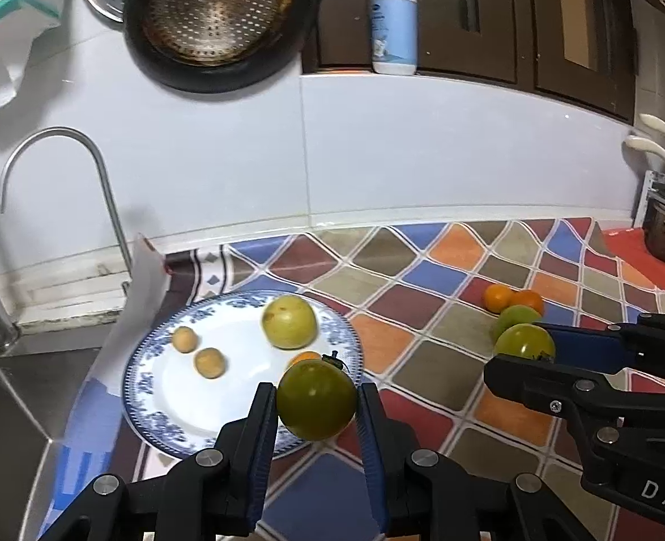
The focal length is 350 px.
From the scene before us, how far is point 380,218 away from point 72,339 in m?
0.46

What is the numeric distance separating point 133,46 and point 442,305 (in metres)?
0.47

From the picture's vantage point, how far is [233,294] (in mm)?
387

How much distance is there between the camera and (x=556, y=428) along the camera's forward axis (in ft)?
0.72

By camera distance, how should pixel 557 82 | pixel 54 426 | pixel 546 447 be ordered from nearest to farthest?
pixel 546 447 → pixel 54 426 → pixel 557 82

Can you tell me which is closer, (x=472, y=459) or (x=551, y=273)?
(x=472, y=459)

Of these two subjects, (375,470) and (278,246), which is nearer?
(375,470)

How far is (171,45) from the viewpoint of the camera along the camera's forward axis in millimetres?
292

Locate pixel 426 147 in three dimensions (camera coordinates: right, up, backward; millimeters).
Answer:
(129, 170, -447)

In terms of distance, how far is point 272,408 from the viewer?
4.12 inches

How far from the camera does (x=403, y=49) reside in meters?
0.38

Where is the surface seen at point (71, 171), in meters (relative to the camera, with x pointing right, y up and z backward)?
(-0.349, 0.145, -0.361)

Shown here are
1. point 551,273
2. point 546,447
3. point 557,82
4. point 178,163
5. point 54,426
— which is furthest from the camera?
point 557,82

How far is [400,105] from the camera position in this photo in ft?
1.35

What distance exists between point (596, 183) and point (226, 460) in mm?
739

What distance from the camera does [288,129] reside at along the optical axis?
40.6 centimetres

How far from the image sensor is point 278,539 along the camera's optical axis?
0.16 m

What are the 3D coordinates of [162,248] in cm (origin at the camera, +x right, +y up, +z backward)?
(-22.9, 3.3, -43.2)

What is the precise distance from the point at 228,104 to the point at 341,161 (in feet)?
0.53

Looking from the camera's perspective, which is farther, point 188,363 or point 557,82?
point 557,82

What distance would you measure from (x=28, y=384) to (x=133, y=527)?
0.41m

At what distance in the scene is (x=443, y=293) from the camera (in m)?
0.40

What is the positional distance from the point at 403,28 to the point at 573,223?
42.5 cm
